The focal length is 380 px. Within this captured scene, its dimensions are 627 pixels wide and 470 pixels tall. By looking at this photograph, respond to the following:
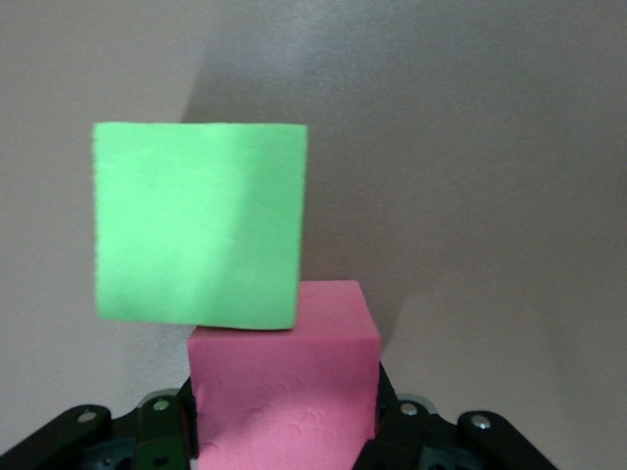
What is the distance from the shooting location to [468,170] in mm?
168

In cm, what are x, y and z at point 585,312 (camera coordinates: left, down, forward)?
(-12.9, 3.5, 18.0)

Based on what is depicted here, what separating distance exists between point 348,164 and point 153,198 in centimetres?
8.6

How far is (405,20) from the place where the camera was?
6.18 inches

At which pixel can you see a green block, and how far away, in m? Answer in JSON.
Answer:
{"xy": [197, 225], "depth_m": 0.110}

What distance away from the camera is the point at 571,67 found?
0.531 feet

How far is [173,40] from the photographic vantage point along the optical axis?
0.156 m

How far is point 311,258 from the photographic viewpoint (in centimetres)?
17.3

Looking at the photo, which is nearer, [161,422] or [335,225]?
[161,422]

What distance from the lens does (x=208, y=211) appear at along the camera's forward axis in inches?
4.30

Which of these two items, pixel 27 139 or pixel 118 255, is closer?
pixel 118 255

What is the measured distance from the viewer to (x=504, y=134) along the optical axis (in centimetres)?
16.6

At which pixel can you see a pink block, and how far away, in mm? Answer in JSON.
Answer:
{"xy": [285, 393], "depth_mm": 120}

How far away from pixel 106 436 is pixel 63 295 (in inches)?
3.65

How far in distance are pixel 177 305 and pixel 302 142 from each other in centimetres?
6.1

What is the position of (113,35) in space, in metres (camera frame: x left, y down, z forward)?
(0.084, -0.084, 0.155)

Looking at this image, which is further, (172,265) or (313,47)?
(313,47)

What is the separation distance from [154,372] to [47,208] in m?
0.089

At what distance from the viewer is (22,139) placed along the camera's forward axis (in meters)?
0.161
